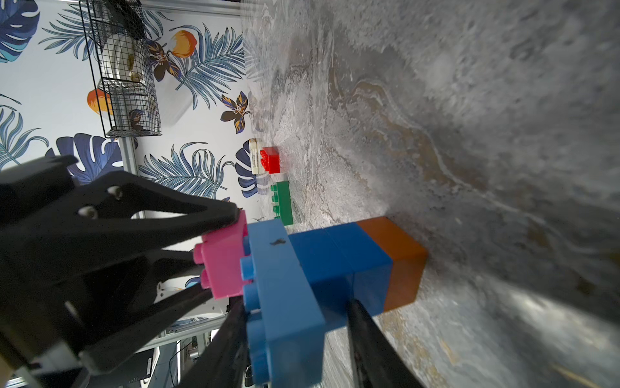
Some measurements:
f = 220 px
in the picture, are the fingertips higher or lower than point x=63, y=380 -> In the picture, the fingertips appear higher than point x=63, y=380.
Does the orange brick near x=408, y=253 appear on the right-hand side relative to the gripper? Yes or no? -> Yes
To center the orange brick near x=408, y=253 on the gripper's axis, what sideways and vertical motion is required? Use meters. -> You'd move 0.047 meters to the right and 0.021 meters up.
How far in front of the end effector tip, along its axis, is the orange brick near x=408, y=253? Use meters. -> The orange brick near x=408, y=253: 0.013 meters.
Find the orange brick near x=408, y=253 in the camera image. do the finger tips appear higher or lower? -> The finger tips are lower in the camera image.
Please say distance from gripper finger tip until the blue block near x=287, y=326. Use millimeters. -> It's 34 millimeters.
